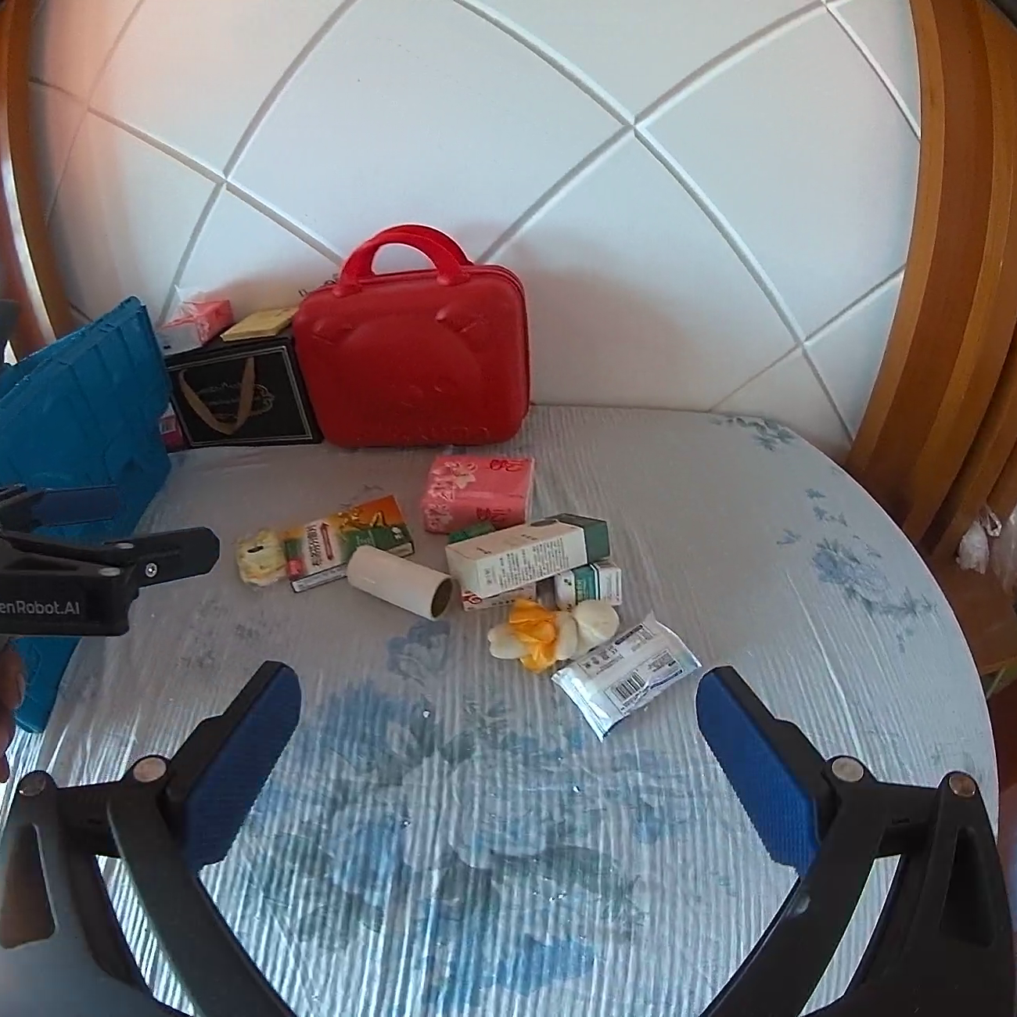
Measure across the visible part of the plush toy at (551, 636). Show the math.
Actual size: about 11.0 cm
Endpoints: (488, 635), (612, 637)
Size in pixels = sqrt((612 - 488)^2 + (637 - 635)^2) = 124 px
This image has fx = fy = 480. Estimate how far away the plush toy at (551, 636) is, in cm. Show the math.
Distance from the camera = focal length * actual size / size in pixels = 480 * 11.0 / 124 = 42.6 cm
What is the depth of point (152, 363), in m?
0.567
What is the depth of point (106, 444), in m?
0.467
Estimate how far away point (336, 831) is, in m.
0.314
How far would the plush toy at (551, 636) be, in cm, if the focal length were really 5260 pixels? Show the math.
Distance from the camera = focal length * actual size / size in pixels = 5260 * 11.0 / 124 = 466.6 cm
